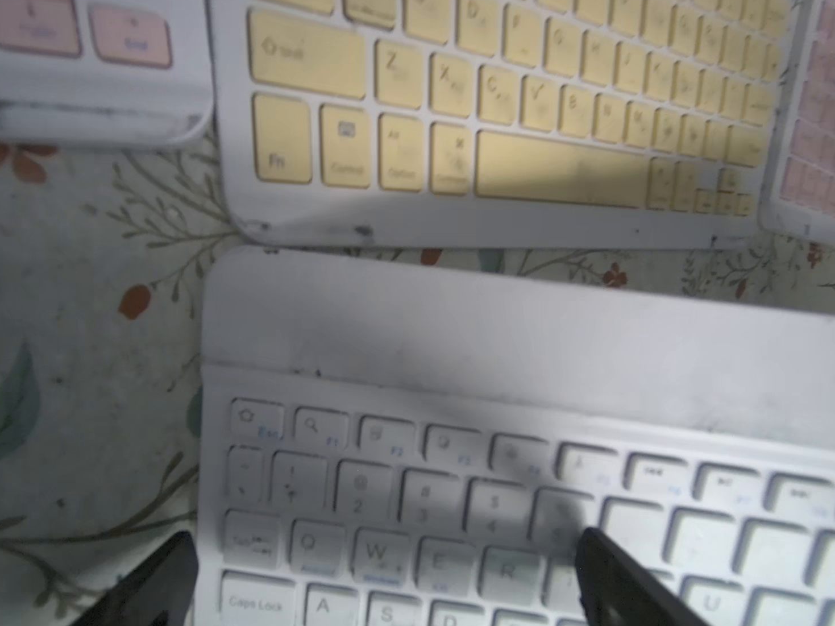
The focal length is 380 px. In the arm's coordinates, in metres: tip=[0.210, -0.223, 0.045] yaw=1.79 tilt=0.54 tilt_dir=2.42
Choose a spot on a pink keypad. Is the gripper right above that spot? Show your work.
Pink keypad: at (129, 32)
Spot straight below the gripper: (370, 527)
Offset right in the picture ≈ -0.047 m
Offset up in the picture ≈ 0.112 m
Picture right, in the arm's axes = (cos(yaw), sin(yaw)) = (cos(1.79), sin(1.79)) = (-0.217, 0.976)
Picture up, in the arm's axes = (-sin(yaw), cos(yaw)) = (-0.976, -0.217)
Move = offset right · picture right + offset up · picture up = -0.047 · (-0.217, 0.976) + 0.112 · (-0.976, -0.217) = (-0.099, -0.070) m
Target = tip + move = (0.210, -0.223) + (-0.099, -0.070) = (0.111, -0.293) m
Length of the move = √((-0.099)² + (-0.070)²) = 0.121 m
Lined up (within 0.02 m)? 0.121 ≥ 0.02, so no
